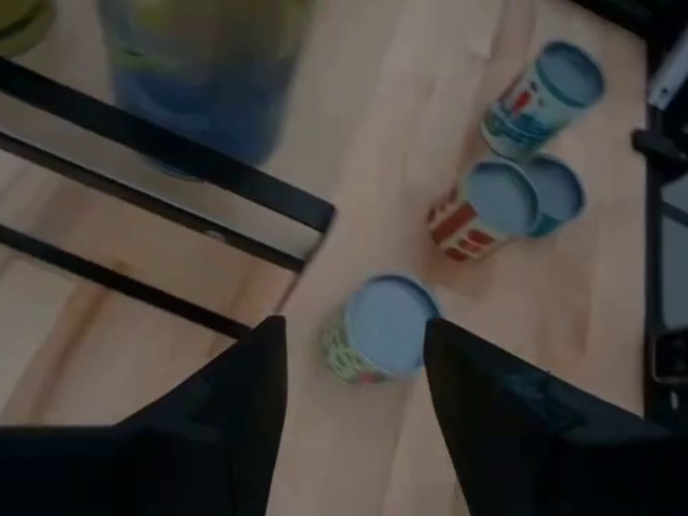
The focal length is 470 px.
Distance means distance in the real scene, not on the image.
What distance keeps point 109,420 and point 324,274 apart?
167 mm

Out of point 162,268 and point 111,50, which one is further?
point 162,268

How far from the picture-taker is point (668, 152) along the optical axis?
506mm

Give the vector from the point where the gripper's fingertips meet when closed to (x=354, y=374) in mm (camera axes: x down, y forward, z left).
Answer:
(54, 185, -2)

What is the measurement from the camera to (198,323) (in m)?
0.298

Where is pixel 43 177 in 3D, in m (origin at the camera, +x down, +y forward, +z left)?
(-0.055, 0.303, 0.203)

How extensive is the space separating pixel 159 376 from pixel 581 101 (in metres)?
0.374

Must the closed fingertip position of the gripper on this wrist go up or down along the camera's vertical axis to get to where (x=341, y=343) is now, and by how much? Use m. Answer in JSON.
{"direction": "down", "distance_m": 0.032}

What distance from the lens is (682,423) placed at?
0.358 metres

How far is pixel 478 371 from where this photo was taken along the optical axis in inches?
3.15

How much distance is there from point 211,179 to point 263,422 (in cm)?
9.1

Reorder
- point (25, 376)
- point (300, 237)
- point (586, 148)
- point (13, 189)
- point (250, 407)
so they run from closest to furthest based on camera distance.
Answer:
point (250, 407) < point (300, 237) < point (25, 376) < point (13, 189) < point (586, 148)

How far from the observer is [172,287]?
0.302m

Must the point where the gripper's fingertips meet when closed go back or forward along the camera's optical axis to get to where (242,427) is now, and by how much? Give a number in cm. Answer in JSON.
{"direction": "back", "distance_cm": 4.7}

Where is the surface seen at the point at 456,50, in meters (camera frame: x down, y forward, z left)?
(-0.211, 0.478, -0.114)

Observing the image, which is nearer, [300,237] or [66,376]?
[300,237]

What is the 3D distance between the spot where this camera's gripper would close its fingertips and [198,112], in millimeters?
87

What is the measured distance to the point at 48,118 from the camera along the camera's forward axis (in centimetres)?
16.6

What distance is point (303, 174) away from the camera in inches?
7.59

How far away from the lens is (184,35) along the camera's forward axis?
11.7cm

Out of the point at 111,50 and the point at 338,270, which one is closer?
the point at 111,50

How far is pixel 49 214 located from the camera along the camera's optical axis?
0.295m

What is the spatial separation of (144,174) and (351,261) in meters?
0.200

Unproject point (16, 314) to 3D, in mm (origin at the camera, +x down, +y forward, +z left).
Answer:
(34, 267, 197)

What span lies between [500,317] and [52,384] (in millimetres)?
315

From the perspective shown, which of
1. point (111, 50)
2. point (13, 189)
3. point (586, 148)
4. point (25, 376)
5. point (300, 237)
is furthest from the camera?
point (586, 148)

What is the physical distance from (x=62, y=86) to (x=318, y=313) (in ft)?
0.726
